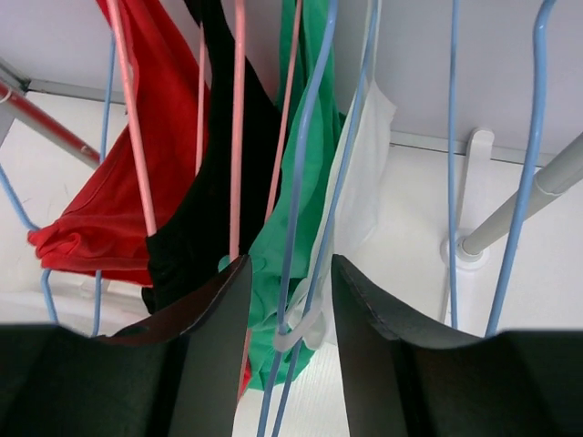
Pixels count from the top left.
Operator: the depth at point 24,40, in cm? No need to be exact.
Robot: Approx. 58 cm.
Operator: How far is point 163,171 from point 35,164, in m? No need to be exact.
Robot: Approx. 0.45 m.
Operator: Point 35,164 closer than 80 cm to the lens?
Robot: Yes.
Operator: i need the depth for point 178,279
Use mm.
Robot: Approx. 202 mm.
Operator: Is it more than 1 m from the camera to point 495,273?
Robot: No.
